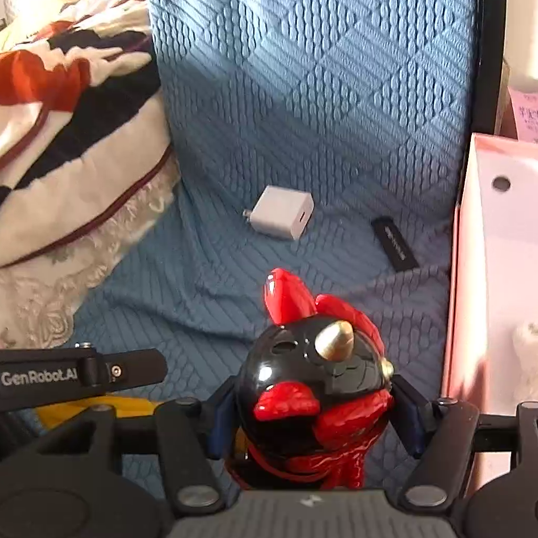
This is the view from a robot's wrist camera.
Of the two, the white charger plug at (x=281, y=213) and the black-and-red figurine, the one nearest the camera is the black-and-red figurine.
The real-world width of the white charger plug at (x=281, y=213) is close to 6.2 centimeters.
